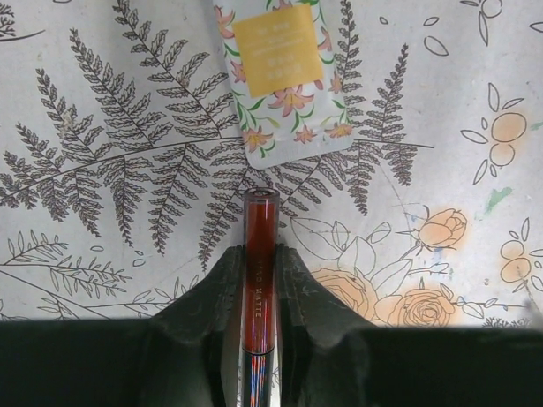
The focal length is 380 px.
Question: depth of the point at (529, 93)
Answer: 134 mm.

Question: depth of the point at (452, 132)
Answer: 138 mm.

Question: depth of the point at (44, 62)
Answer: 126 mm.

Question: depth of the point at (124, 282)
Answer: 153 mm.

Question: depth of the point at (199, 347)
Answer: 41 mm.

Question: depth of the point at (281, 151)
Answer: 136 mm.

